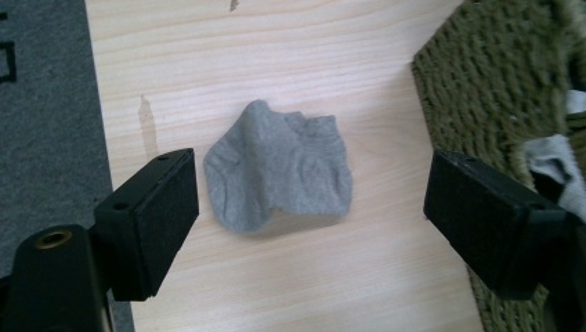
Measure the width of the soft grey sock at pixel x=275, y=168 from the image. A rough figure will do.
about 10 cm
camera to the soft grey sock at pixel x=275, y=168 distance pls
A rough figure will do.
about 22 cm
